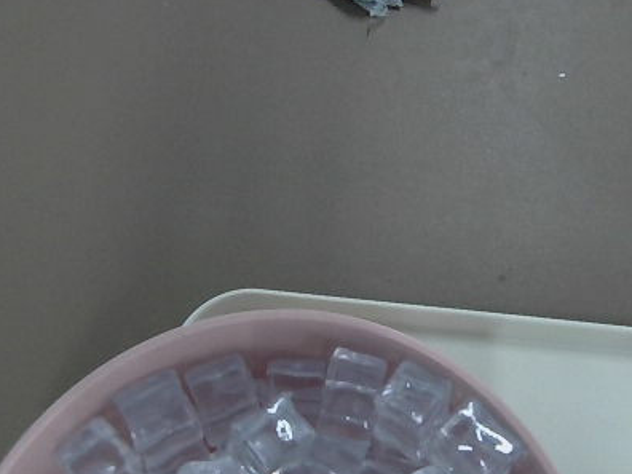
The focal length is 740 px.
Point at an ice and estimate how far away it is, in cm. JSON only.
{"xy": [471, 444], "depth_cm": 24.2}
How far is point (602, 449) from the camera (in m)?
0.33
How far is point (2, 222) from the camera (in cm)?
37.0
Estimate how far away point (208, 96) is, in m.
0.40
